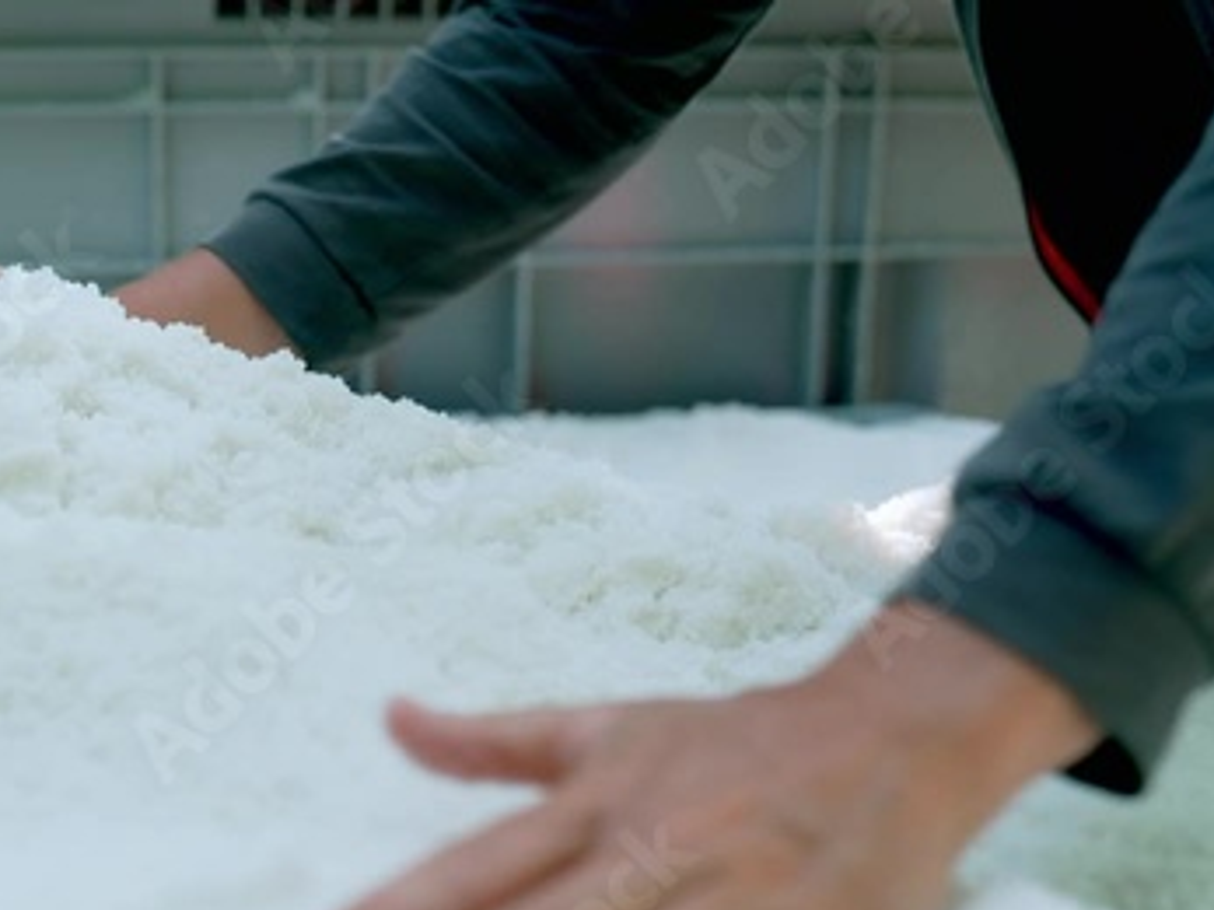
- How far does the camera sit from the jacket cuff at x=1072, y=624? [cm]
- about 91.0 centimeters
